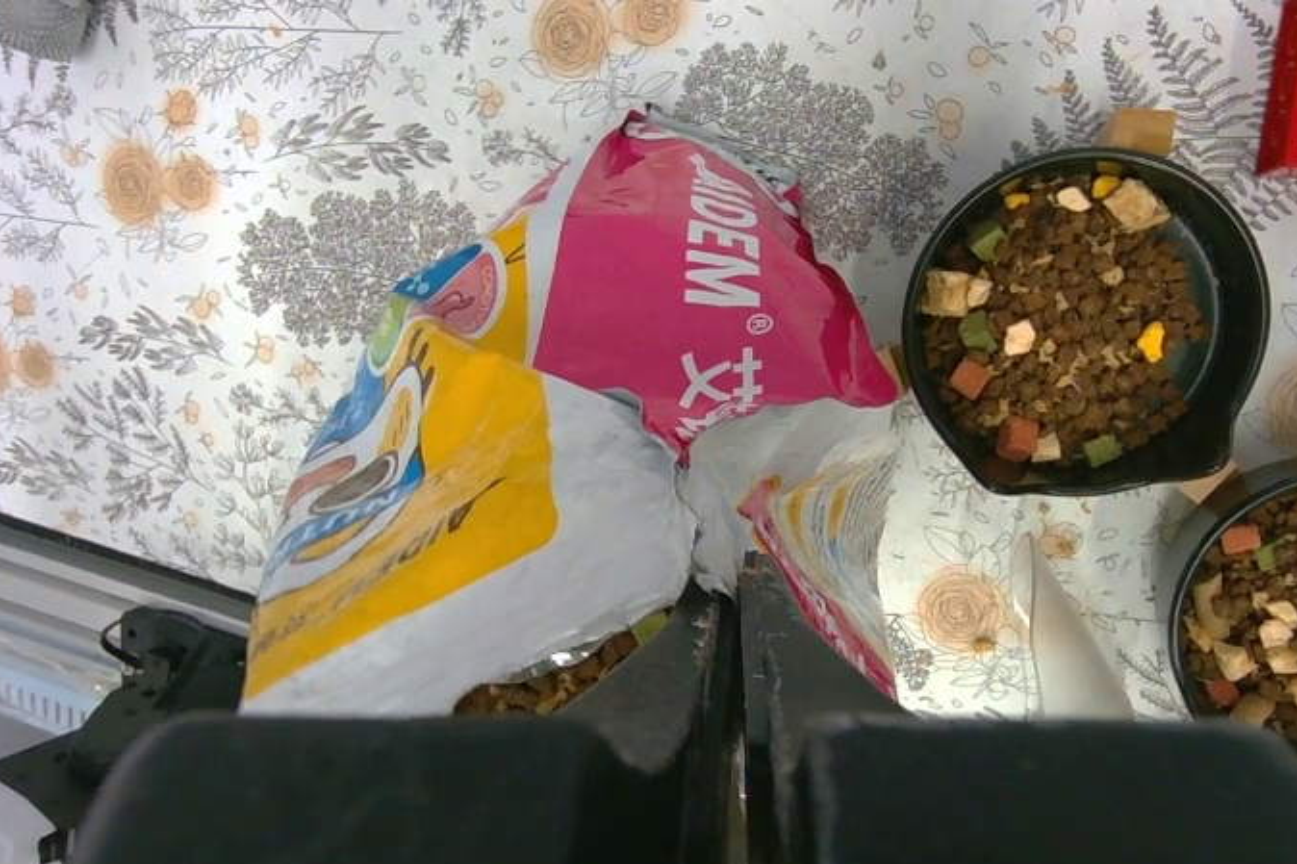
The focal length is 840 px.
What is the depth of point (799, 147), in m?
0.372
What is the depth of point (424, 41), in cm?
40.7
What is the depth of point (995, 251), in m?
0.322
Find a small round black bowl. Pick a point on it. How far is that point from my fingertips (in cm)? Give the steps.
Where the fingertips would meet: at (740, 574), depth ~ 14.9 cm
Small round black bowl: at (1188, 453), depth ~ 30.6 cm
Forward = object depth - fingertip depth = 30.6 - 14.9 = 15.7 cm
Right of the fingertips ~ 16.5 cm
Down from the fingertips ~ -2.5 cm
Distance = sqrt(forward**2 + right**2 + down**2) = sqrt(15.7**2 + 16.5**2 + (-2.5)**2) = 22.9 cm
